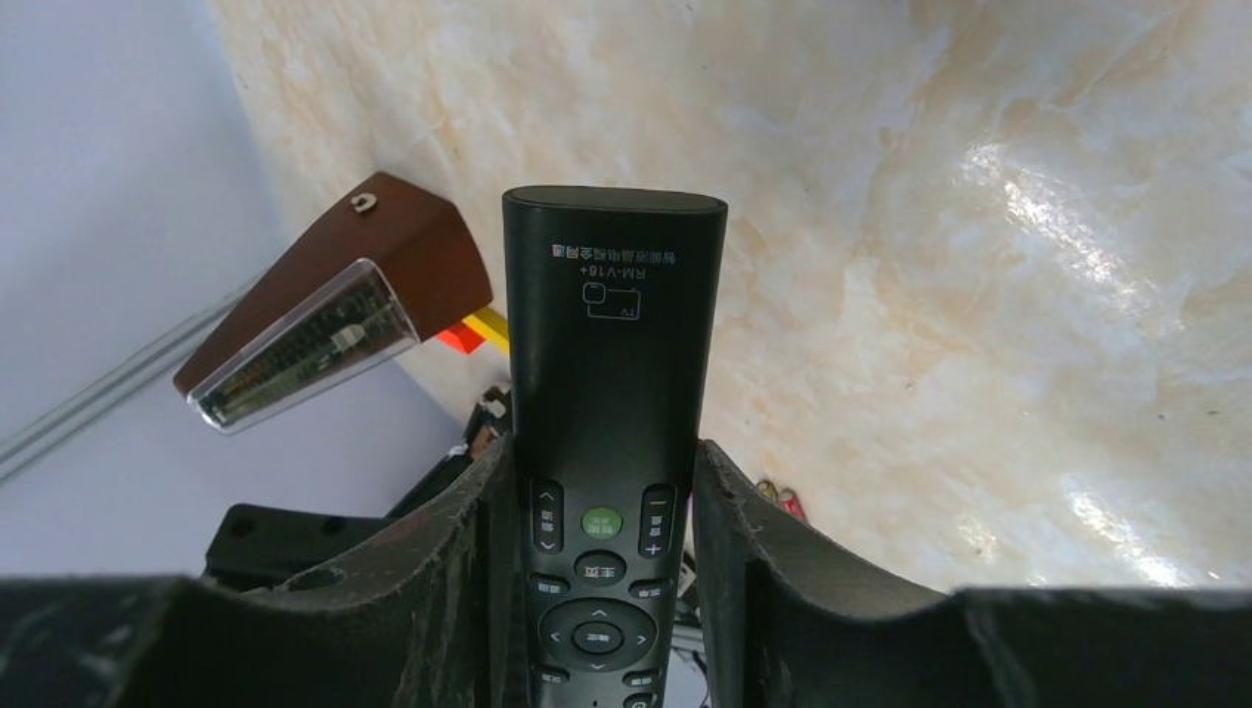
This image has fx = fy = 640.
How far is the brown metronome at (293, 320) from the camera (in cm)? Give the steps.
True size ~ 20.5 cm
Edge pixels: (178, 388), (463, 221)
Size in the image = sqrt((463 - 178)**2 + (388 - 221)**2) = 330 px
Distance from the camera = focal length * true size / size in the image = 640 * 20.5 / 330 = 39.8 cm
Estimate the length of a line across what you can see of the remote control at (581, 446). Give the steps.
True size ~ 3.8 cm
Edge pixels: (514, 446), (696, 446)
Size in the image = 696 - 514 = 182 px
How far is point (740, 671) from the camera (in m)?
0.080
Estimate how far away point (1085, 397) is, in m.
0.210
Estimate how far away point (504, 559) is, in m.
0.097
